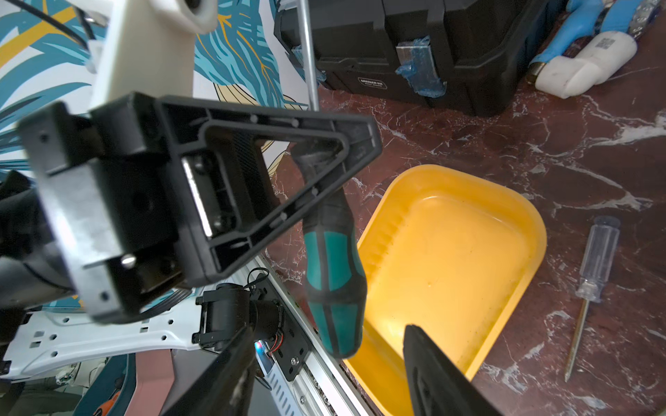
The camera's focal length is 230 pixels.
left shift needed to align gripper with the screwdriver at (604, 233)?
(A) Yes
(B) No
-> (B)
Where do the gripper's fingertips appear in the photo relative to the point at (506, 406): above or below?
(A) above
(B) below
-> (A)
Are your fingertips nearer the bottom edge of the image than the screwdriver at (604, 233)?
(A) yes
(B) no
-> (A)
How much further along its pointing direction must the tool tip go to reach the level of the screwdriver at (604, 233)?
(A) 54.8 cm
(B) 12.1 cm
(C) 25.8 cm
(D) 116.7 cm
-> (B)
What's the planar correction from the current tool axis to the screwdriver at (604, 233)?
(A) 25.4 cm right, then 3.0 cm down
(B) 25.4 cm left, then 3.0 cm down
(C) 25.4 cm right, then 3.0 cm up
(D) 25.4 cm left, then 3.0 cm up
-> (A)
